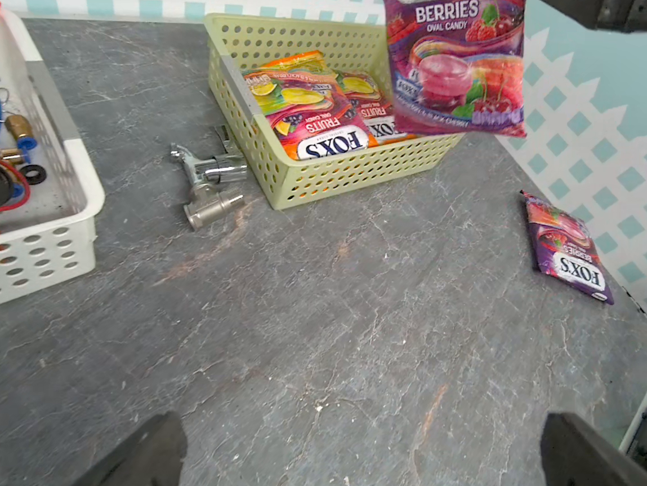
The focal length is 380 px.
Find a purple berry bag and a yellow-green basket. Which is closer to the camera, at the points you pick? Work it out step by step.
Purple berry bag: at (454, 31), depth ≈ 30.8 cm
Yellow-green basket: at (337, 177), depth ≈ 41.8 cm
Comparison: 30.8 < 41.8
Closer to the camera: purple berry bag
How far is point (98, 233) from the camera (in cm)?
32.4
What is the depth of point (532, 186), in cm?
66.1
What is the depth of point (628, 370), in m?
0.500
